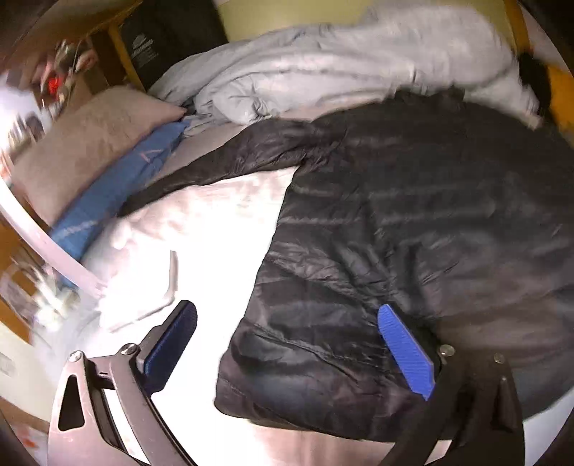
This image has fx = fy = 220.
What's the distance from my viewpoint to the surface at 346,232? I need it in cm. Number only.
16.5

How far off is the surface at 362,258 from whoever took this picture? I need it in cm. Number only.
15.1

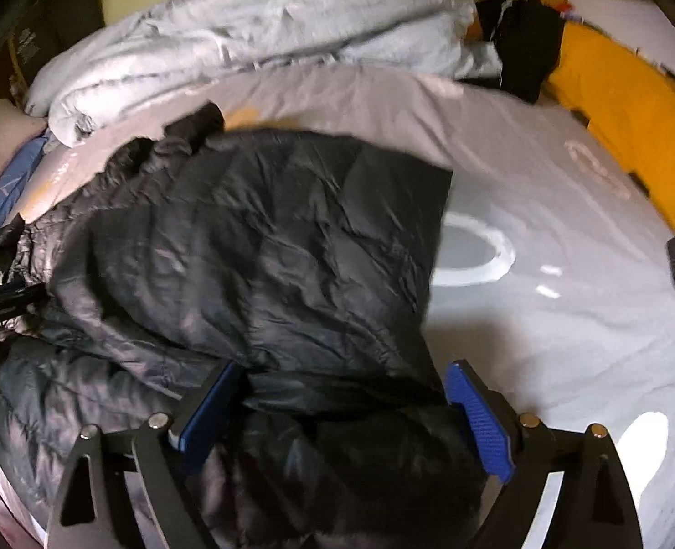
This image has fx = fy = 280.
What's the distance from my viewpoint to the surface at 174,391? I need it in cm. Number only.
11.0

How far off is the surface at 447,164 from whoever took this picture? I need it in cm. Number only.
22.6

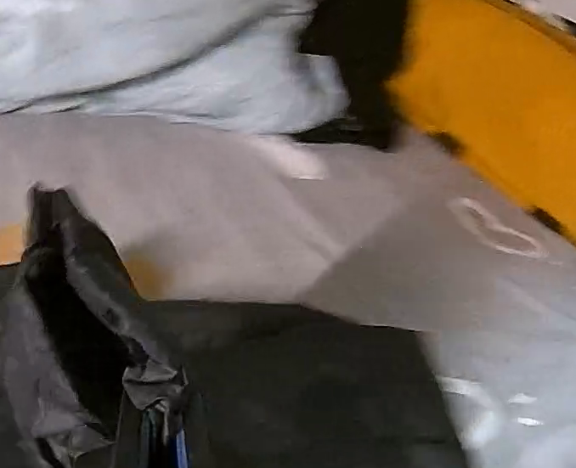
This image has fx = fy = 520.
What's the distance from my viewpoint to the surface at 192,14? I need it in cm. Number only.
50.7

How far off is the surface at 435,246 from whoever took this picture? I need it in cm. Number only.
51.4

